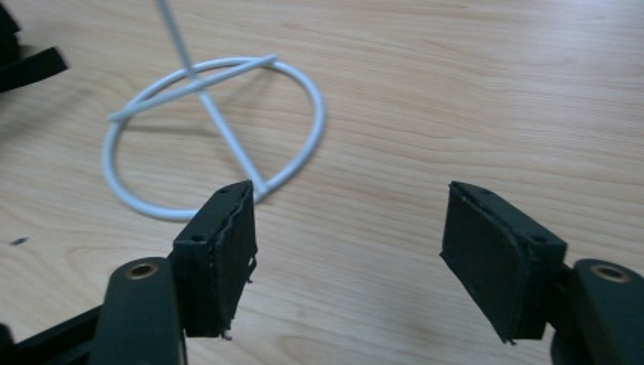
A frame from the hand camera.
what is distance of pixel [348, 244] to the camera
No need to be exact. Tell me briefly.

15 centimeters.

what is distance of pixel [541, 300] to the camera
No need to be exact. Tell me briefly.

7 centimeters.

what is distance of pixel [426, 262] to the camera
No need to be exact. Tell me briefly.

14 centimeters.

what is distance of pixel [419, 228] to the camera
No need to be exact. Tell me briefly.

15 centimeters.

